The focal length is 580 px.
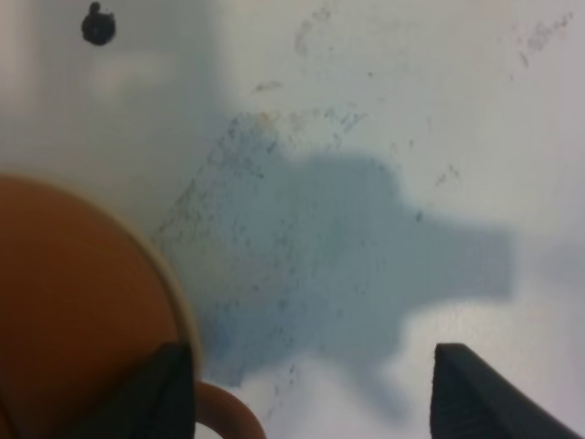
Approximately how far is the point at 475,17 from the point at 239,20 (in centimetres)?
6.3

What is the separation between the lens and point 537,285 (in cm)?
15.6

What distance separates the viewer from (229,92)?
160 mm

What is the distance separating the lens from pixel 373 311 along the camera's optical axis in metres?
0.161

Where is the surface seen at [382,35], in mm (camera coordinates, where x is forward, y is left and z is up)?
(155, -24, 49)

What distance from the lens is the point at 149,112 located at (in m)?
0.162

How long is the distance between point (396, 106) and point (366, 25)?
0.023 meters

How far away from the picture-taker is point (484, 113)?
6.06 inches

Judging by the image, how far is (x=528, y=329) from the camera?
157 millimetres

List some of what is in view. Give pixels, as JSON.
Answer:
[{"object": "teapot", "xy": [68, 304]}]

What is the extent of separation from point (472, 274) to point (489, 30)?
65mm

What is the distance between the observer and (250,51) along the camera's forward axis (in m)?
0.158

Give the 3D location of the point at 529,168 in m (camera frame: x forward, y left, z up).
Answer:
(0.154, -0.062, 0.013)

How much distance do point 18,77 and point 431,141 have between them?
4.56 inches

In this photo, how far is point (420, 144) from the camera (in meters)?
0.156
